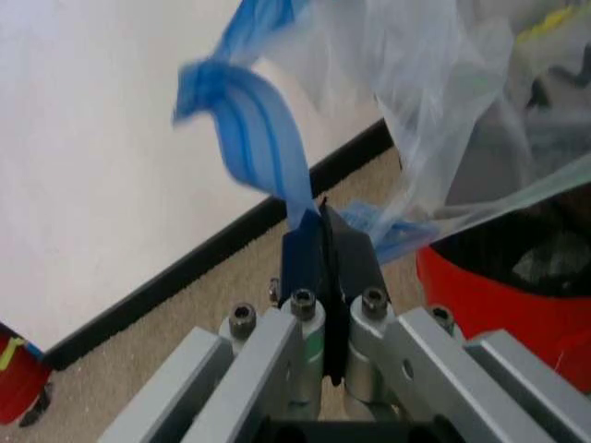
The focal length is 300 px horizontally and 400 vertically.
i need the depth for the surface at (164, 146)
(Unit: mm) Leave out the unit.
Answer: 502
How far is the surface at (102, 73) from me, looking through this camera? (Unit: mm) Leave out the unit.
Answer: 438
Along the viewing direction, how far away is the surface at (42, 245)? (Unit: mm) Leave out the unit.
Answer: 536
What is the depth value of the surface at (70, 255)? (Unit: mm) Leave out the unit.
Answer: 556
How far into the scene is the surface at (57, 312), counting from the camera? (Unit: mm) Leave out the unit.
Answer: 607
